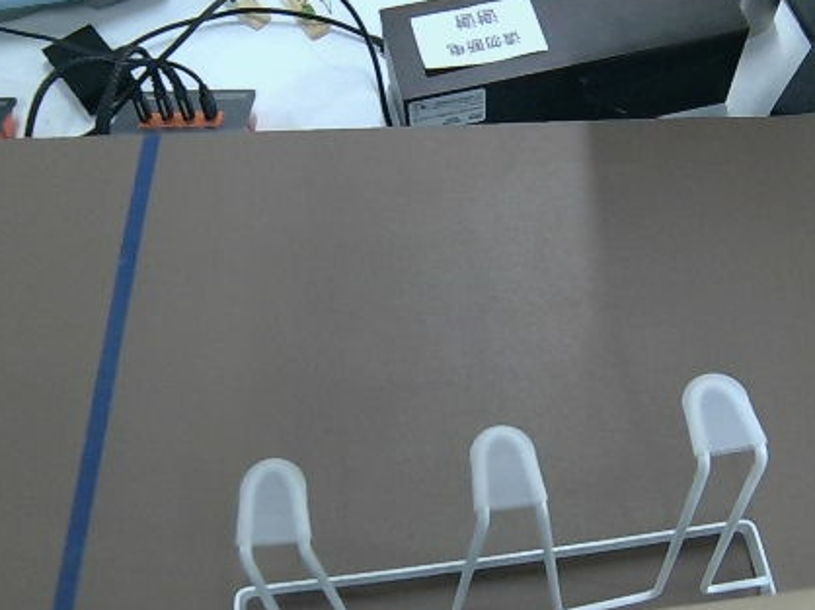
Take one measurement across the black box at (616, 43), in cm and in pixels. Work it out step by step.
Physical size: about 22.7 cm
Edge pixels: (393, 88), (743, 18)
Apparent size = sqrt((743 - 393)^2 + (88 - 18)^2) = 357 px
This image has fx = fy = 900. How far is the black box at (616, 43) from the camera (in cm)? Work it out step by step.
Distance from the camera = focal length * physical size / apparent size = 900 * 22.7 / 357 = 57.2 cm
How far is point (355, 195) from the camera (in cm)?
48.7
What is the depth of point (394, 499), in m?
0.41
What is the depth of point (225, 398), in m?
0.44
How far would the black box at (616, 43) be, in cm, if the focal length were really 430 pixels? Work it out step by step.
Distance from the camera = focal length * physical size / apparent size = 430 * 22.7 / 357 = 27.3 cm
